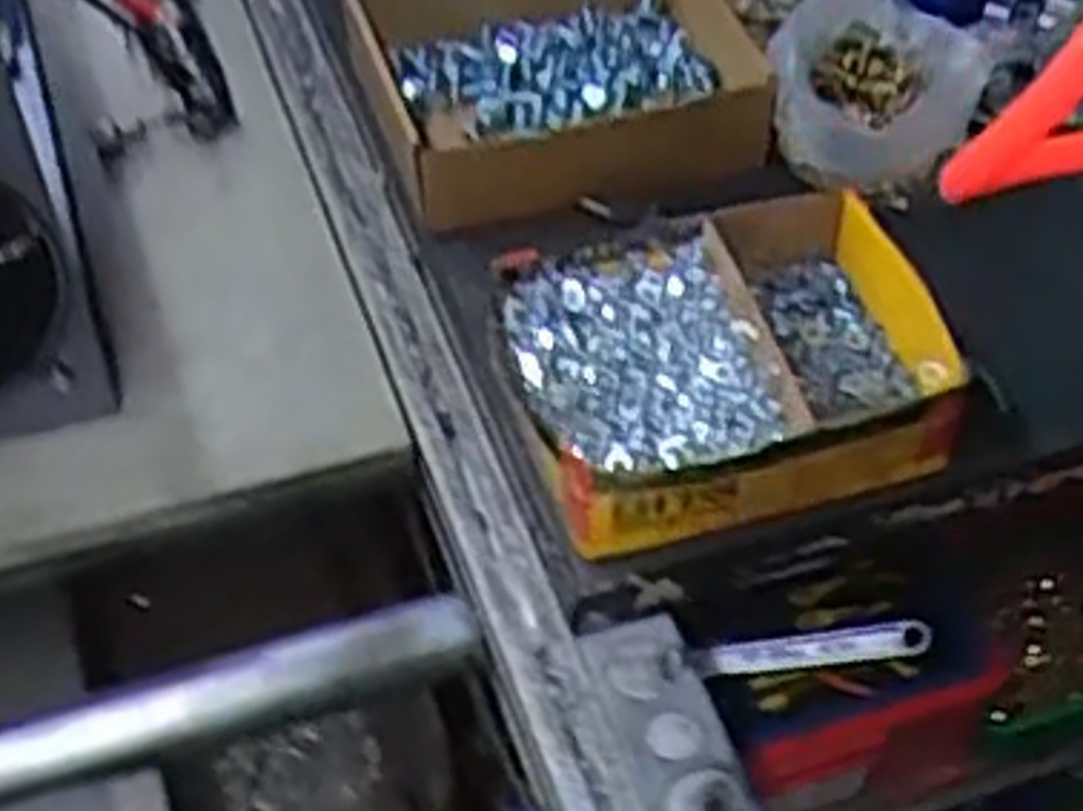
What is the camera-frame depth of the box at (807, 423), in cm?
97.2
